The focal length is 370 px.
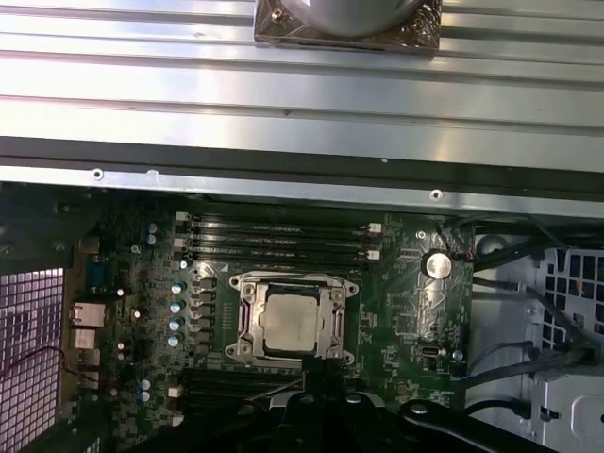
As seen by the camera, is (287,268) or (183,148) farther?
(287,268)

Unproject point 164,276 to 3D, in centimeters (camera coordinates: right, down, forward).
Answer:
(-11.2, 3.7, 30.4)

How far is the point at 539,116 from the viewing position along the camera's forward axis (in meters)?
0.33

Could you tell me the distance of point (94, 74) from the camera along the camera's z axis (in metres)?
0.33

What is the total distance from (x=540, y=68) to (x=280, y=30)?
23.2 cm

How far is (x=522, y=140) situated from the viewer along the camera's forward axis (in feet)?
1.07

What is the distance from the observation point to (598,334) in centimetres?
25.0

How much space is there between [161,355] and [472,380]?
0.24 meters

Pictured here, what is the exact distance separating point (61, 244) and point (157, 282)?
83 millimetres

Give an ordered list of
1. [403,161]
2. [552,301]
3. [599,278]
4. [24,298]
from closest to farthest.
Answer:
1. [403,161]
2. [24,298]
3. [599,278]
4. [552,301]

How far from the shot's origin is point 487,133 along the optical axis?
1.074ft

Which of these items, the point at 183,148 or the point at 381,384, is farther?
the point at 381,384

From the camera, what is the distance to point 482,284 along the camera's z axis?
315mm

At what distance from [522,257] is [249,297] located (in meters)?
0.23

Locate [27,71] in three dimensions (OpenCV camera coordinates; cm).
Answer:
(-24.4, -14.2, 32.8)

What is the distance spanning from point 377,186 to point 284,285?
0.16m

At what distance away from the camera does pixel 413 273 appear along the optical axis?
0.992 feet

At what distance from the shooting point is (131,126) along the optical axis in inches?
13.04

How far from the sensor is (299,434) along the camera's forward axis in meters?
0.09

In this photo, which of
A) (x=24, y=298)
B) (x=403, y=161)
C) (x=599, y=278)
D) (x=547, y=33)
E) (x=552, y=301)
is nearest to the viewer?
(x=403, y=161)

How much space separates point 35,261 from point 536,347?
1.264 ft

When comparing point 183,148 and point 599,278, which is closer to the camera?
point 183,148

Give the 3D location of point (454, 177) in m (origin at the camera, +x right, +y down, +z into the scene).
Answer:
(0.062, -0.022, 0.152)
